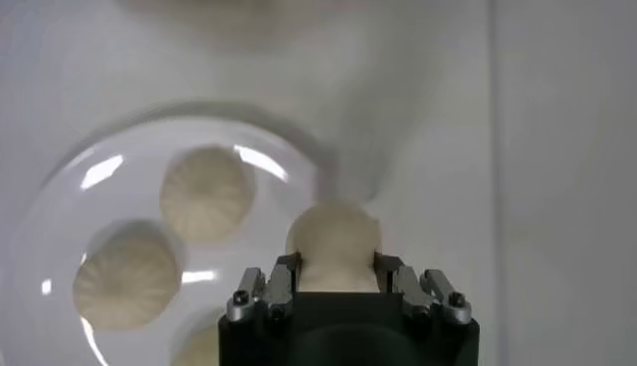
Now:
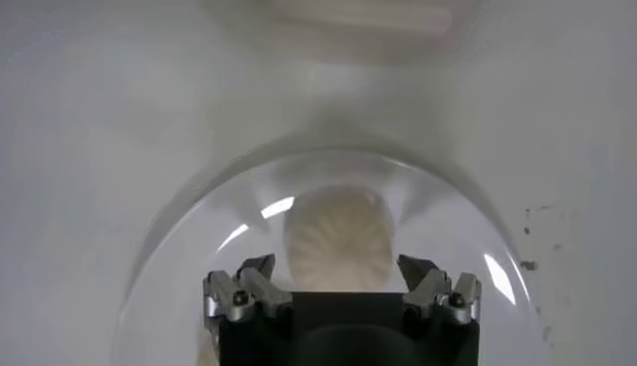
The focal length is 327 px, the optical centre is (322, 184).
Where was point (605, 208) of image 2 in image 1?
[391, 228]
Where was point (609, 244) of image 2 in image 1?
[390, 253]
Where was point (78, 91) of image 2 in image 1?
[17, 89]
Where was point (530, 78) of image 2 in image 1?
[353, 133]
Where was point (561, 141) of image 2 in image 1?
[368, 179]
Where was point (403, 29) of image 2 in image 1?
[270, 86]
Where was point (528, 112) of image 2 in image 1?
[348, 156]
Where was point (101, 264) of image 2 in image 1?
[11, 216]
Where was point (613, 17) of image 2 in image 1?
[415, 103]
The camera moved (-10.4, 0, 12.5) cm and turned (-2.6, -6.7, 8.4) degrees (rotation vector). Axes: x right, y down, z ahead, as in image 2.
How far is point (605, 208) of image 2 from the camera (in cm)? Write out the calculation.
Same point in image 1: (391, 228)
Lens distortion: small
Corrected for the turn = (391, 228) rotated by (2.6, 6.7, -8.4) degrees = (436, 201)
Disparity in x = 436 - 605 = -169 px
Pixels from centre = 436 - 322 = 114 px
Depth = (focal length * move right - pixels from centre * move ahead) / disparity = (327 * (-10.4) - 114 * 12.5) / (-169) = (-3400.8 - 1425) / (-169) = -4825.8 / (-169) = 28.6 cm
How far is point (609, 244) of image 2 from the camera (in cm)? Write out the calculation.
Same point in image 1: (390, 253)
Lens distortion: small
Corrected for the turn = (390, 253) rotated by (2.6, 6.7, -8.4) degrees = (439, 226)
Disparity in x = 439 - 609 = -170 px
Pixels from centre = 439 - 322 = 117 px
Depth = (focal length * move right - pixels from centre * move ahead) / disparity = (327 * (-10.4) - 117 * 12.5) / (-170) = (-3400.8 - 1462.5) / (-170) = -4863.3 / (-170) = 28.6 cm
